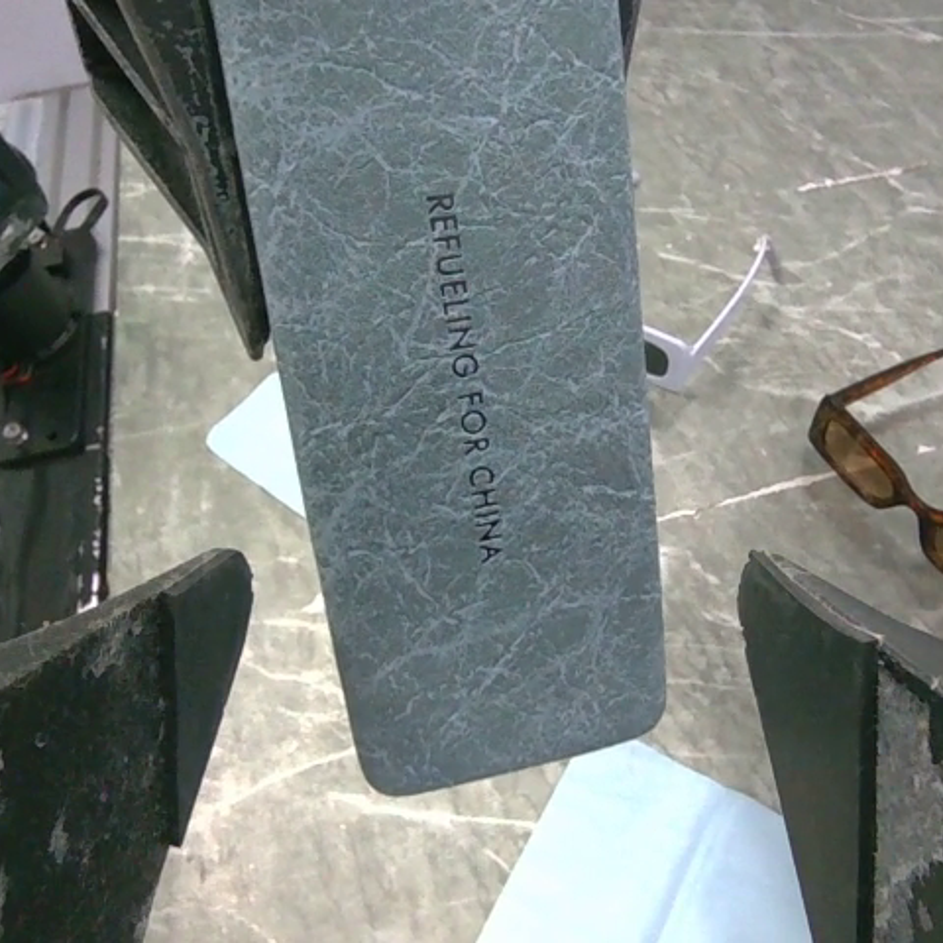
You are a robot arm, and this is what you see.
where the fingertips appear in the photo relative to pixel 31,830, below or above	Above
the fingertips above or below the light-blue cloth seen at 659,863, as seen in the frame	Above
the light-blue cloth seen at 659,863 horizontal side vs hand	Right
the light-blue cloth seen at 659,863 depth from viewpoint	0.370 meters
